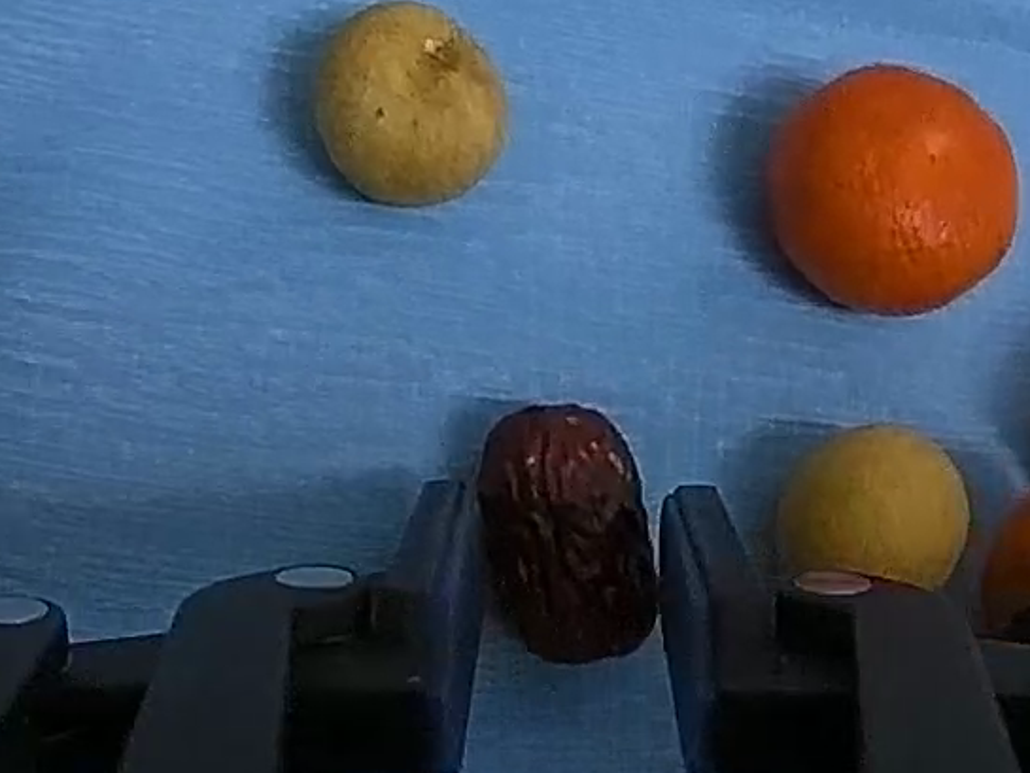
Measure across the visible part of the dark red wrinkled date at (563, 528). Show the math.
Actual size ≈ 3.3 cm
Edges: (541, 406), (588, 662)
Size in the image = √((588 − 541)² + (662 − 406)²) = 260 px
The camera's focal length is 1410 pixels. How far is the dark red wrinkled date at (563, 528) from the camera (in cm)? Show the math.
Distance from the camera = focal length × actual size ÷ size in the image = 1410 × 3.3 ÷ 260 = 17.9 cm
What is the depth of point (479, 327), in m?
0.192
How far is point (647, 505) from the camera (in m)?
0.188
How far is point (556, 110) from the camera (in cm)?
21.0
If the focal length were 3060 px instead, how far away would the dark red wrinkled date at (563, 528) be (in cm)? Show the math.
Distance from the camera = focal length × actual size ÷ size in the image = 3060 × 3.3 ÷ 260 = 38.8 cm
